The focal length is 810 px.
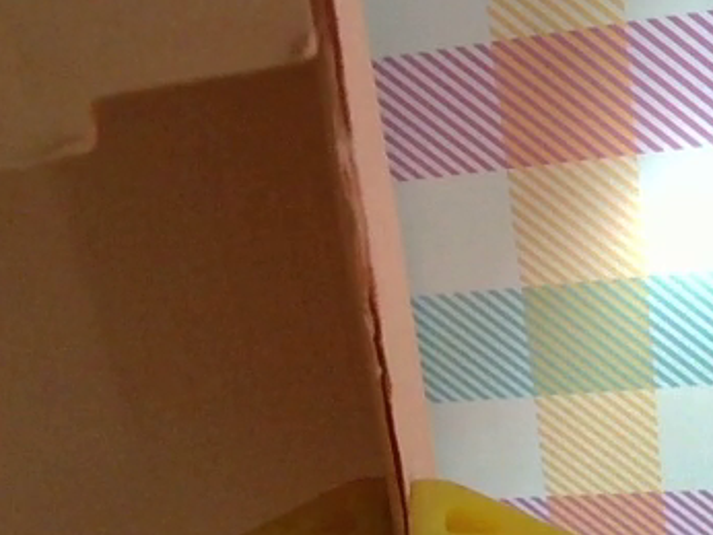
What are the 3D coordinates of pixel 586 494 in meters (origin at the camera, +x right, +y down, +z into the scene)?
(0.178, 0.175, 0.627)

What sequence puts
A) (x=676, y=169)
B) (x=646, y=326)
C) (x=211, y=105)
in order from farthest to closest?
1. (x=646, y=326)
2. (x=676, y=169)
3. (x=211, y=105)

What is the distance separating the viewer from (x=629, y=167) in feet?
1.759

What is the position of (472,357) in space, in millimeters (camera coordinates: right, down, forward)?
(87, 66, 606)

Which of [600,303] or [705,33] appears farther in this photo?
[600,303]

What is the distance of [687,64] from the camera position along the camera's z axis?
50.6 cm

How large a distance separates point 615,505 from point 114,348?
1.936 ft

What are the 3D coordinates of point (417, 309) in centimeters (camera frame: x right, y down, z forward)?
(4.6, 3.1, 60.1)

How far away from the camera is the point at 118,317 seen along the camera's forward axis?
4.30 inches

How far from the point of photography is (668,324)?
1.862 feet

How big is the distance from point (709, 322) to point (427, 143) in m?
0.235

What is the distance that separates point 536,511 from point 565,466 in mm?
47

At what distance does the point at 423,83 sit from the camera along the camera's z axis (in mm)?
544

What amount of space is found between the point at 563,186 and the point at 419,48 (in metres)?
0.136

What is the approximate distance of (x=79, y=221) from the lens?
0.106 metres

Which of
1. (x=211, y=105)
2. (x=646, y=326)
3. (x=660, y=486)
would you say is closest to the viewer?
(x=211, y=105)

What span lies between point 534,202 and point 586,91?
8.3cm

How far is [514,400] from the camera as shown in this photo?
611 millimetres

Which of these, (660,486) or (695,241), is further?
(660,486)

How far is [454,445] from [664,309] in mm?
191

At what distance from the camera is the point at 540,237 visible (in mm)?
565

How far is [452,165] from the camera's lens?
1.838 ft

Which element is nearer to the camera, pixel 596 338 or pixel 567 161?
pixel 567 161
